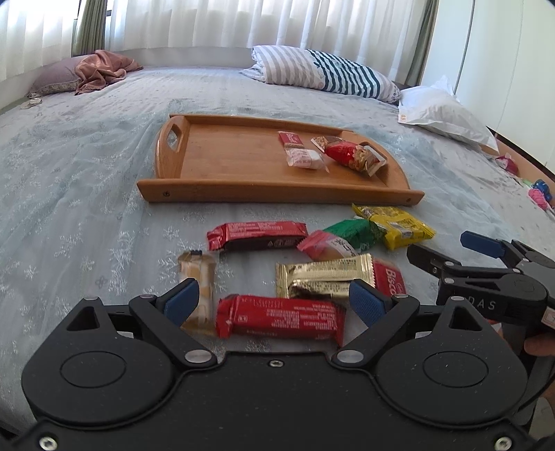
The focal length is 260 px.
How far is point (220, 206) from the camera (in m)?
0.264
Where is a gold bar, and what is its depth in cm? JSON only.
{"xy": [324, 276], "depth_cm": 18.2}
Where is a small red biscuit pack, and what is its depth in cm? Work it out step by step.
Position in the image: (290, 139)
Opposite edges: (279, 140), (301, 139)
Span in pixels = √((301 - 279)² + (140 - 139)²) = 22 px
Physical span ≈ 3.6 cm
Distance = focal length × physical span / span in pixels = 260 × 3.6 / 22 = 42.5 cm
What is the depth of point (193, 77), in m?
0.955
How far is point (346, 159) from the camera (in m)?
0.371
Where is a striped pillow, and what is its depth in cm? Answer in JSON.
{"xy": [319, 75], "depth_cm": 112.8}
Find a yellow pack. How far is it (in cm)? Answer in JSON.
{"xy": [395, 224], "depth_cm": 25.7}
